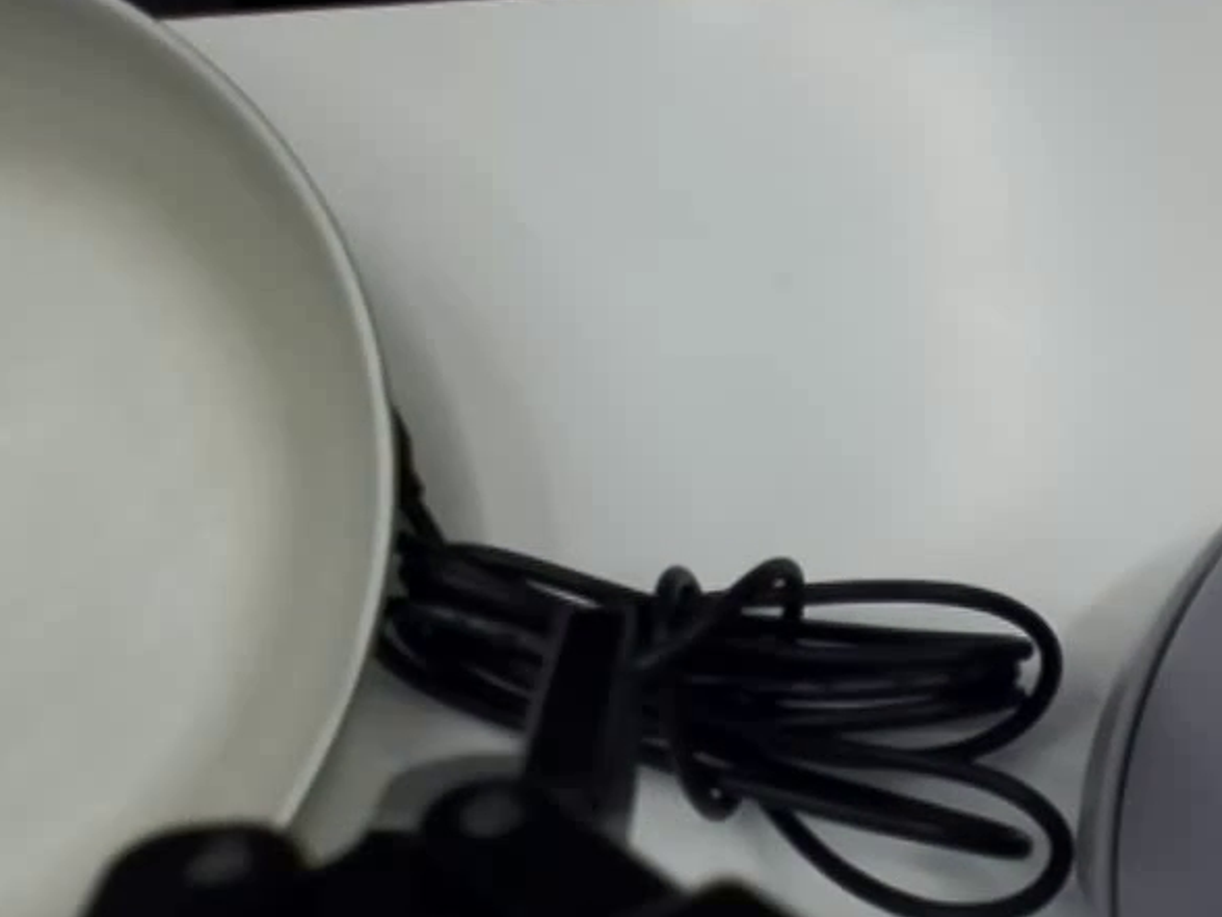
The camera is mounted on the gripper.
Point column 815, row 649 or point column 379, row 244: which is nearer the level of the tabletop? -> It's point column 379, row 244.
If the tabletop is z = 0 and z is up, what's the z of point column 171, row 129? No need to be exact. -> It's 32 millimeters up.
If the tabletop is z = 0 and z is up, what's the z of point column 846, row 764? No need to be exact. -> Its height is 25 millimeters.
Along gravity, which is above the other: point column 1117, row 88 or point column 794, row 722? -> Point column 794, row 722 is higher.
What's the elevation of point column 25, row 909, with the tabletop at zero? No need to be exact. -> Its height is 18 millimeters.
